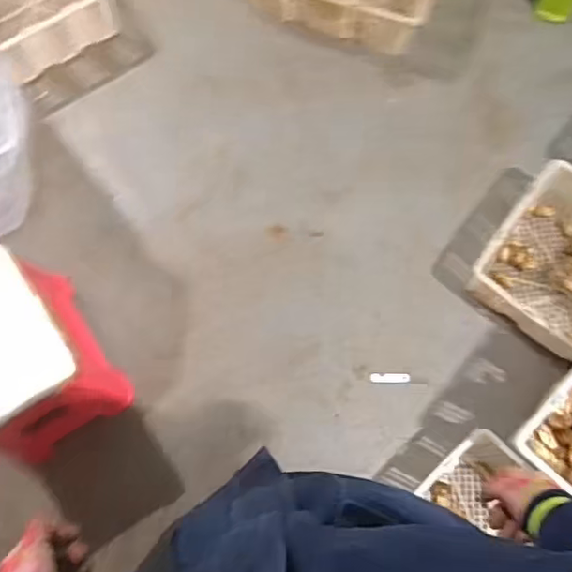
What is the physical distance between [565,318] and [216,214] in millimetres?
848

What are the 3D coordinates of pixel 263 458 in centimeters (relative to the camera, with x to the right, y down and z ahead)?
(-2.6, 18.5, 60.3)

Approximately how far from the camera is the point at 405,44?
1437 millimetres

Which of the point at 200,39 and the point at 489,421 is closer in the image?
the point at 489,421

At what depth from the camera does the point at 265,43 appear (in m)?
1.514

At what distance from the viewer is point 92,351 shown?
1.191 metres

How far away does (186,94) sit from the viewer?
57.84 inches

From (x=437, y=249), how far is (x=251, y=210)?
0.452 meters

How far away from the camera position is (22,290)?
1.018m

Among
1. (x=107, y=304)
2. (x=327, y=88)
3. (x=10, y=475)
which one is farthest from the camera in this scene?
(x=327, y=88)

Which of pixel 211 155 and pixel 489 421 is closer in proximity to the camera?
pixel 489 421

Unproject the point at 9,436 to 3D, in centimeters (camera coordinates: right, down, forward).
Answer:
(-53.9, 29.5, 108.3)

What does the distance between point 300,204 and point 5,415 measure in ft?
2.632

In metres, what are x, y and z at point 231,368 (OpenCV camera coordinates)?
(-0.130, 0.195, 1.313)

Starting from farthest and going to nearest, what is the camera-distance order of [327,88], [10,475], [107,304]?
1. [327,88]
2. [107,304]
3. [10,475]

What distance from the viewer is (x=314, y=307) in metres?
1.341

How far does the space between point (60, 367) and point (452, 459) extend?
2.512ft

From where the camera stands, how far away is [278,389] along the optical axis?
1.299 meters

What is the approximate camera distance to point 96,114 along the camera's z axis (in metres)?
1.428

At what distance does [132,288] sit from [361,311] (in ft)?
1.772

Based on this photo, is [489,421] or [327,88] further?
[327,88]

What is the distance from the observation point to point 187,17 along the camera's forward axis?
1516 mm

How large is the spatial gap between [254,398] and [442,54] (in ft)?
3.203
